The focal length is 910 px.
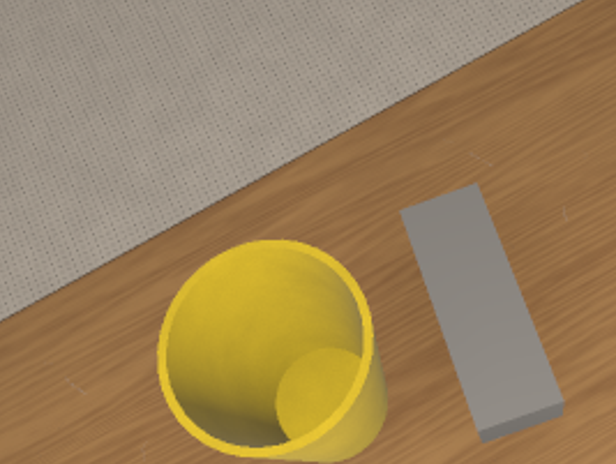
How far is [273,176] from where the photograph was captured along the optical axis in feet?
1.417

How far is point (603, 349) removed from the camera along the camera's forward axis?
36.7 cm

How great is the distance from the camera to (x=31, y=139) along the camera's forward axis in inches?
61.37

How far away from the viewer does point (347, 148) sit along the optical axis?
0.428 m

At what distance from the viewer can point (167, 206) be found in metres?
1.451

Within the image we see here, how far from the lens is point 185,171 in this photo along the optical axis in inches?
57.73

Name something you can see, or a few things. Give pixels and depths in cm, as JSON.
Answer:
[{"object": "cup", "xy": [273, 356], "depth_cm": 37.7}]
